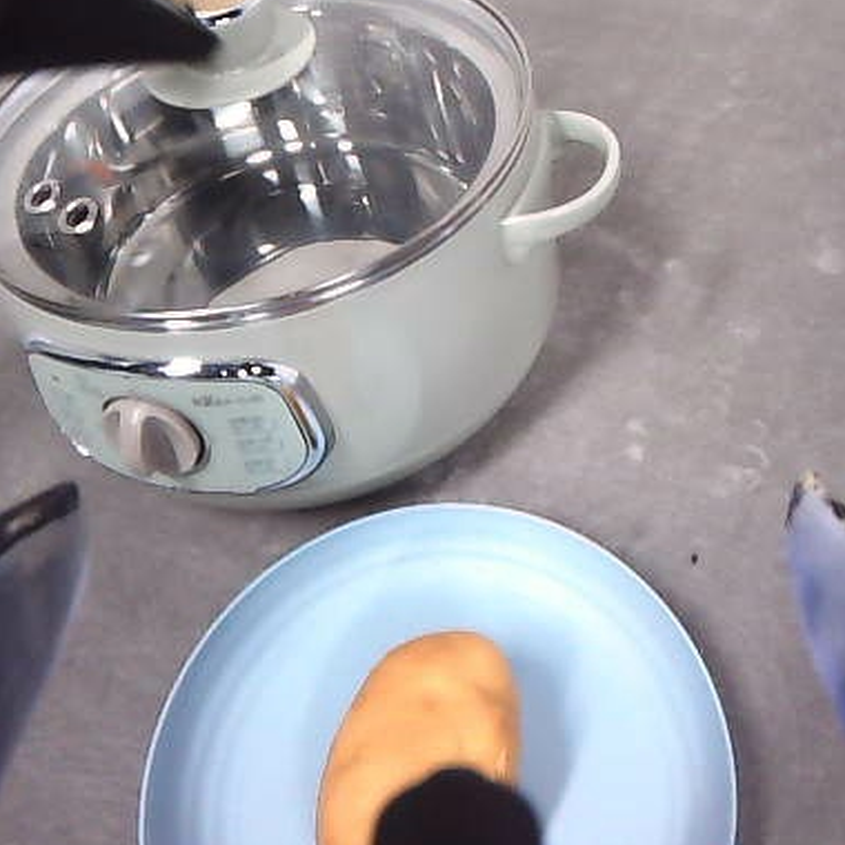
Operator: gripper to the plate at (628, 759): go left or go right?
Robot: right
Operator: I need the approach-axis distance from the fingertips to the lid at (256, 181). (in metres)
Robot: 0.385 m
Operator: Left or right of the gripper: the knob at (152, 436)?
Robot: left
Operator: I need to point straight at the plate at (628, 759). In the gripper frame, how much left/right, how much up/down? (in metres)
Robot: right 0.066 m, down 0.200 m
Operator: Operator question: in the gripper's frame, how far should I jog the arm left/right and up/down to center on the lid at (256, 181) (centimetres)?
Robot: left 9.2 cm, down 4.8 cm
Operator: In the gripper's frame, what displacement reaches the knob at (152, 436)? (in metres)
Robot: left 0.106 m, down 0.103 m, forward 0.214 m
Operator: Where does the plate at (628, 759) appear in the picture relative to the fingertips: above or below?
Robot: below
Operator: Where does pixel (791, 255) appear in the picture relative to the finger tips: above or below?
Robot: above
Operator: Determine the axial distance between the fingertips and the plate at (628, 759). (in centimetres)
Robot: 15.7 cm
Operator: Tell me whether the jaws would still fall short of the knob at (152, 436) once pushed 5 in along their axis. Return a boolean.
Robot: true
